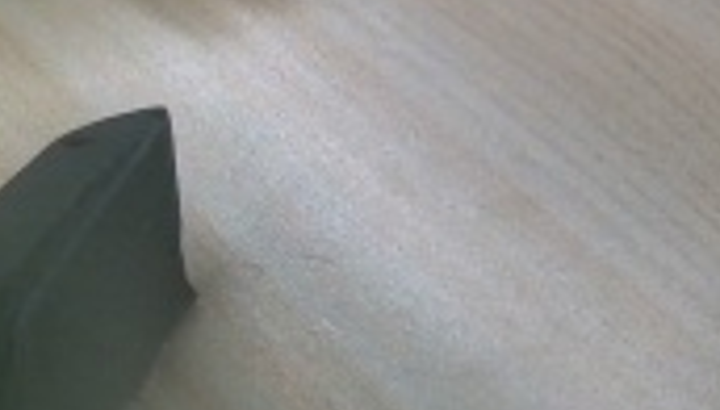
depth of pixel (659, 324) 9.9 cm
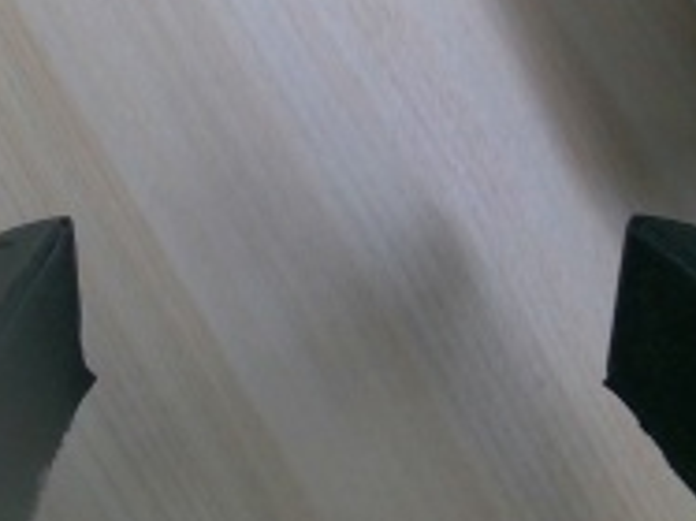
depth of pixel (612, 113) 14.6 cm
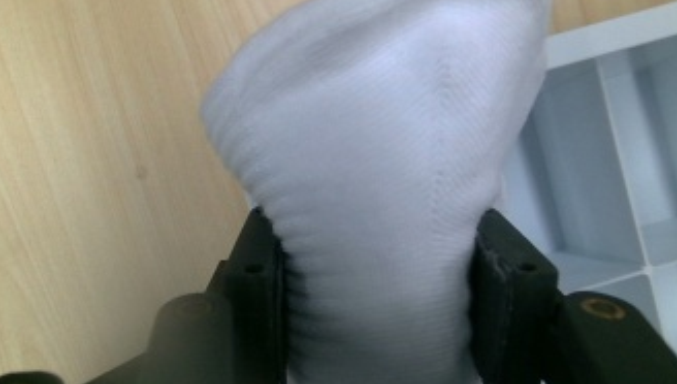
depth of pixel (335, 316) 8.7 cm
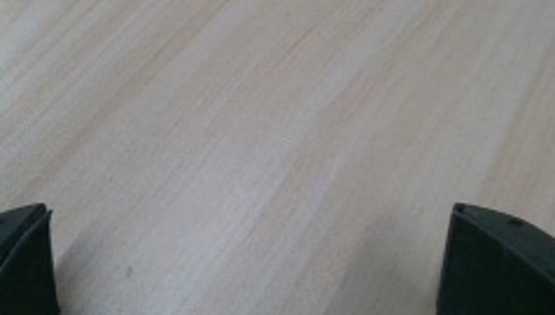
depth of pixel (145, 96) 13.4 cm
